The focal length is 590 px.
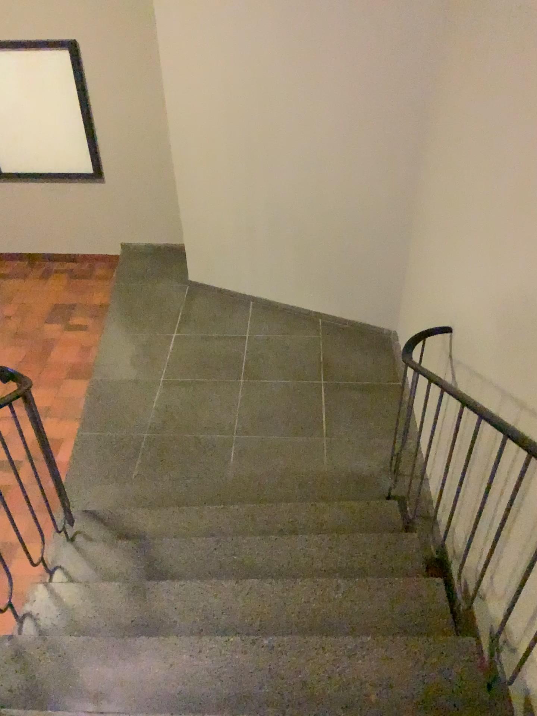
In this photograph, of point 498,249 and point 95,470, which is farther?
point 95,470

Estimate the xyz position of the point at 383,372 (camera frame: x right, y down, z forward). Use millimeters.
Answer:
(846, 158, 4336)

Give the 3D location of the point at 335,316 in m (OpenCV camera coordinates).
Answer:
(0.55, -0.28, 4.79)

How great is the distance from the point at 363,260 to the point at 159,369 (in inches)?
67.3

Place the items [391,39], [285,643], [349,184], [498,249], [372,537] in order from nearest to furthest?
[285,643] < [498,249] < [372,537] < [391,39] < [349,184]

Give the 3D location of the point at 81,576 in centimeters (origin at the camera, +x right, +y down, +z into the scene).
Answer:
(-77, 93, 244)

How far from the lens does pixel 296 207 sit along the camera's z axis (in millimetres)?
4348

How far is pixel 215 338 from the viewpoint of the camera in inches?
185

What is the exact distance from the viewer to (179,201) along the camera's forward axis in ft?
15.7

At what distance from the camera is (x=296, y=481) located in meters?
3.44

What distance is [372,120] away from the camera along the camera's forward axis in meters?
3.76

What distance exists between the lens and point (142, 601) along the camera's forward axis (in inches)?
88.8

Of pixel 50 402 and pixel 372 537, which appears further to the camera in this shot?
pixel 50 402

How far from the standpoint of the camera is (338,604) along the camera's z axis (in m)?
2.23

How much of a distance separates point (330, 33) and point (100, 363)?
2.74m

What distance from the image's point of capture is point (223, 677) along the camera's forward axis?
1875mm

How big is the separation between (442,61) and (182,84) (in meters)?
1.87

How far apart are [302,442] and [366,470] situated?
1.56ft

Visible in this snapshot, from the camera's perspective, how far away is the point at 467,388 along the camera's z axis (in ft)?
8.56

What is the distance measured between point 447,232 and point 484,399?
1018 mm

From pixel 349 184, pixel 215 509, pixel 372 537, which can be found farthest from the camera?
pixel 349 184

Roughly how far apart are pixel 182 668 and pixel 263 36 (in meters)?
3.54

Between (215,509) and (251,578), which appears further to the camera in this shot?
(215,509)
